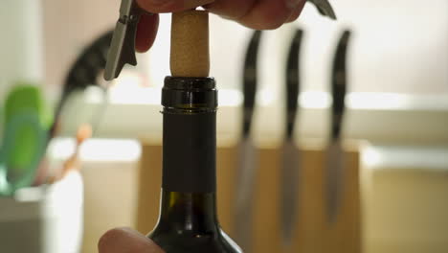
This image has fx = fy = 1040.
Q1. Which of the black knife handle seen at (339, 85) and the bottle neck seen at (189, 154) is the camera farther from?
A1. It's the black knife handle.

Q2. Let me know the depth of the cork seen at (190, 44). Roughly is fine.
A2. Roughly 578 mm.

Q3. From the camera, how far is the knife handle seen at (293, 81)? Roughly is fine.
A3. Its depth is about 1060 mm.

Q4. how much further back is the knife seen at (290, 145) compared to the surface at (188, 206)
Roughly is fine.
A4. About 435 mm further away.

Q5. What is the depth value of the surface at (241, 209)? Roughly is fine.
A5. Close to 1043 mm.

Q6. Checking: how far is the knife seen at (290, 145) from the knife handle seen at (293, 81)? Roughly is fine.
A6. Around 66 mm.

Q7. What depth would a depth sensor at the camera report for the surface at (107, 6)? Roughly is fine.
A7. That's 1194 mm.

